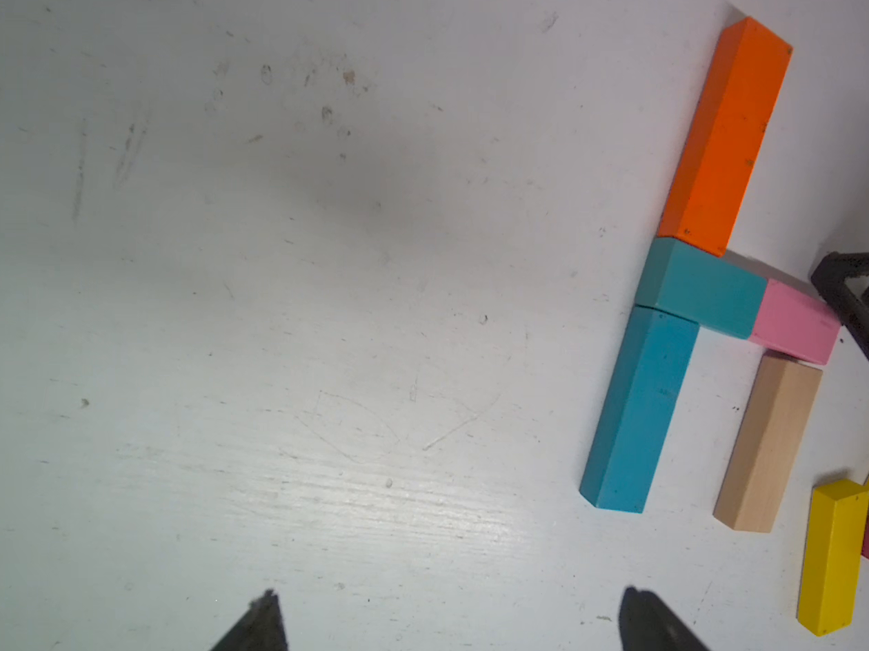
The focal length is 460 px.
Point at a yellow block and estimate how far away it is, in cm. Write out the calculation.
Location: (838, 510)
Edge pixels: (820, 636), (843, 480)
Size in pixels = √((843 − 820)² + (636 − 480)²) = 158 px
Physical size ≈ 9.4 cm
Distance = focal length × physical size / size in pixels = 460 × 9.4 / 158 = 27.4 cm
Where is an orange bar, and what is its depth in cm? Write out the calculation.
Location: (751, 56)
Edge pixels: (691, 123), (760, 145)
Size in pixels = √((760 − 691)² + (145 − 123)²) = 72 px
Physical size ≈ 3.2 cm
Distance = focal length × physical size / size in pixels = 460 × 3.2 / 72 = 20.4 cm
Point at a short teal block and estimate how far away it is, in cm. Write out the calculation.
Location: (658, 335)
Edge pixels: (607, 508), (667, 314)
Size in pixels = √((667 − 607)² + (508 − 314)²) = 203 px
Physical size ≈ 8.9 cm
Distance = focal length × physical size / size in pixels = 460 × 8.9 / 203 = 20.2 cm
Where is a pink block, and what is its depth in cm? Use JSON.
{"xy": [796, 326], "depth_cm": 23.4}
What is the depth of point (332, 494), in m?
0.189
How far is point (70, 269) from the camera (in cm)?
14.9
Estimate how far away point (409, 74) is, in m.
0.168
